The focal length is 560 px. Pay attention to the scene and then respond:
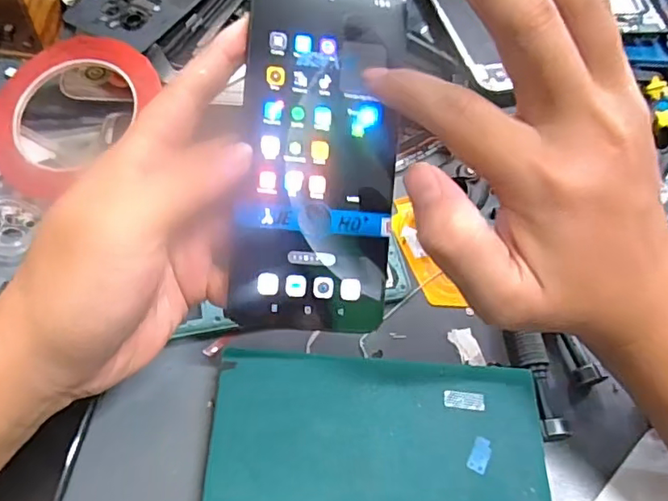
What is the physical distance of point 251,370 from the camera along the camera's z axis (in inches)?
11.36

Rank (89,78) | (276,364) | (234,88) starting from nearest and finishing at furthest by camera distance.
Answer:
(234,88) < (276,364) < (89,78)

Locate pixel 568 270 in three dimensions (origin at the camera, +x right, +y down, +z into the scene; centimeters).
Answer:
(8.7, 0.8, 21.4)

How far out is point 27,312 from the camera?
207mm

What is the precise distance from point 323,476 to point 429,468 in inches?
2.04

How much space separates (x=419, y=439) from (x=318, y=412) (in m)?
0.052

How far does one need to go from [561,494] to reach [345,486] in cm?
11.3

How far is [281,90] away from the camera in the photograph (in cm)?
25.7

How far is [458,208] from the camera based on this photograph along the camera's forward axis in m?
0.210

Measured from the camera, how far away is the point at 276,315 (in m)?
0.259

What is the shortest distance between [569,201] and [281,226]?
120 millimetres

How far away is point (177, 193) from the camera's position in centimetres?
22.8

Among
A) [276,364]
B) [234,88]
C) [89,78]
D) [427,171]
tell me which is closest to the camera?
[427,171]

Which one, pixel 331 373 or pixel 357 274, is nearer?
pixel 357 274

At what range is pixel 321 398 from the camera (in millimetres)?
285

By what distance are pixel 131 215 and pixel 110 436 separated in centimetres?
13.2

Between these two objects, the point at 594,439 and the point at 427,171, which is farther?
the point at 594,439

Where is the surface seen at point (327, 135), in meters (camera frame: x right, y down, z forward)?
(-0.003, -0.054, 0.262)

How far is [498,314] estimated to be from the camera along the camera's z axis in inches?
8.61

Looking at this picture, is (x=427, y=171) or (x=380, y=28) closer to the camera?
(x=427, y=171)

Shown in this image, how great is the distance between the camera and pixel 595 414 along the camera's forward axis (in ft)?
1.024

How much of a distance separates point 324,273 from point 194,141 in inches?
3.31

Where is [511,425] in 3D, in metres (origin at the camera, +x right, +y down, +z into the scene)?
(0.089, 0.089, 0.288)
